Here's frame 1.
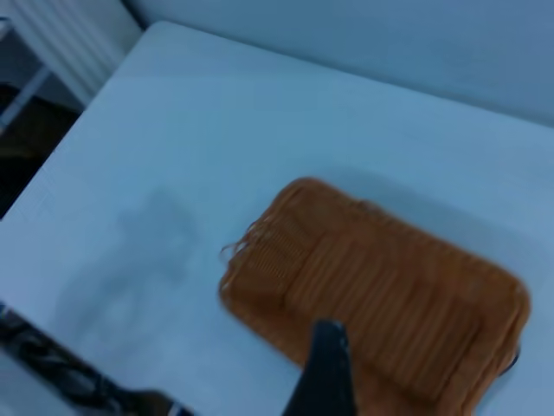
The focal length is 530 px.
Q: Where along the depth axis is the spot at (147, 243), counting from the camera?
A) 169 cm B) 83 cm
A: B
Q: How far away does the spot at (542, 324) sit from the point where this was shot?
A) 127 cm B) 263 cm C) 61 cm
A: C
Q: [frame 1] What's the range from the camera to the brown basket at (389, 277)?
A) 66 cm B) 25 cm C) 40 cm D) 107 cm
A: A
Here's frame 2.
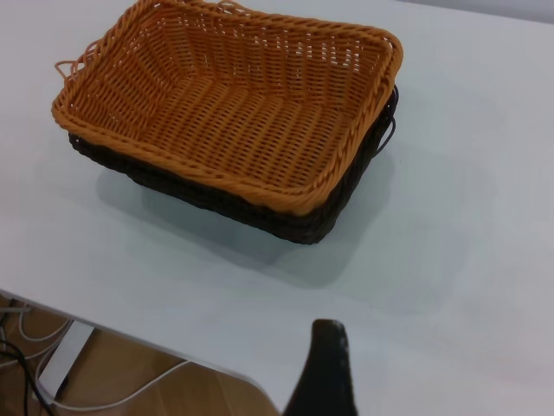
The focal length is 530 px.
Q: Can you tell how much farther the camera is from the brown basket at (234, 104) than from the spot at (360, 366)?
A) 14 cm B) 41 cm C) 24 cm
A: A
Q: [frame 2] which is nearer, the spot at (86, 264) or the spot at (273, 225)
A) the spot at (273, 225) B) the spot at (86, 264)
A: A
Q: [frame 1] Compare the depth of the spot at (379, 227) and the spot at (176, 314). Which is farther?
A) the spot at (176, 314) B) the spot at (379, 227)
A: A
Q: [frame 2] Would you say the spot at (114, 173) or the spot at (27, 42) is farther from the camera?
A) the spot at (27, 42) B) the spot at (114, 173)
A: A
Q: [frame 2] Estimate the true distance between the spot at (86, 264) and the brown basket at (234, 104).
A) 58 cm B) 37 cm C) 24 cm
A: C
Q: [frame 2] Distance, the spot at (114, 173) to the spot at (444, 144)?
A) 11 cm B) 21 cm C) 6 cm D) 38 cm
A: D
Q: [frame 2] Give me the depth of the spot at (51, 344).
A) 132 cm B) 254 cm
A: A
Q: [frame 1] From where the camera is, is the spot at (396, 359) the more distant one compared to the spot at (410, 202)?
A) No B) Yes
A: A
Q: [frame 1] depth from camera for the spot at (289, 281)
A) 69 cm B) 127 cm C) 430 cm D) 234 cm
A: A
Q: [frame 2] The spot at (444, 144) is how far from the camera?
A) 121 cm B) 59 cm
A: B
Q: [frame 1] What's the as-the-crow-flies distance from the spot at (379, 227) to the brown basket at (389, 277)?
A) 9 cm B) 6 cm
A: A
